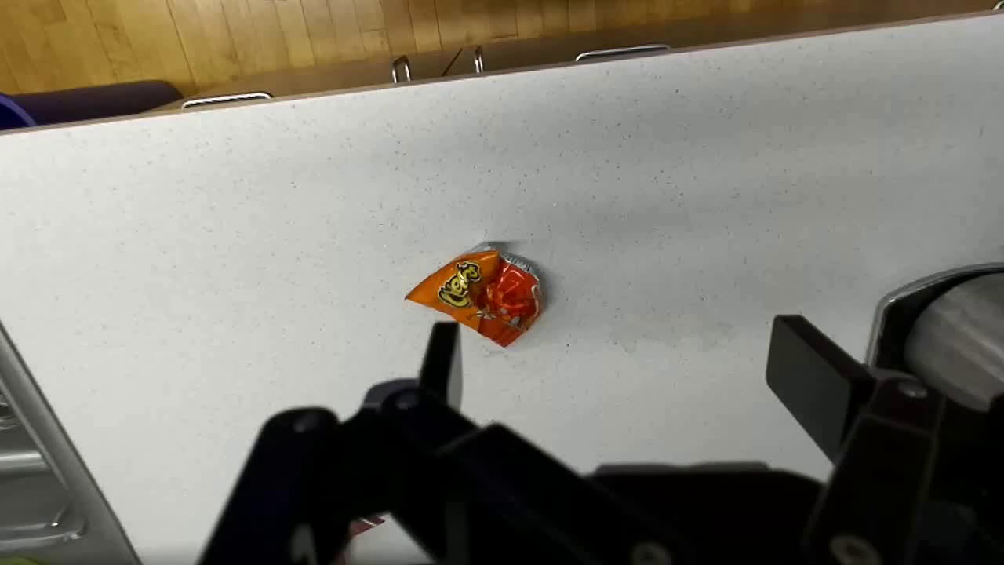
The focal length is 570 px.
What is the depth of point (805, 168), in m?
0.544
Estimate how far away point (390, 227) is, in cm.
56.8
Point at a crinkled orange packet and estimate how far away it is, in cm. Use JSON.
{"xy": [482, 289], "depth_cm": 56.2}
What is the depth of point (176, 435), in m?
0.685
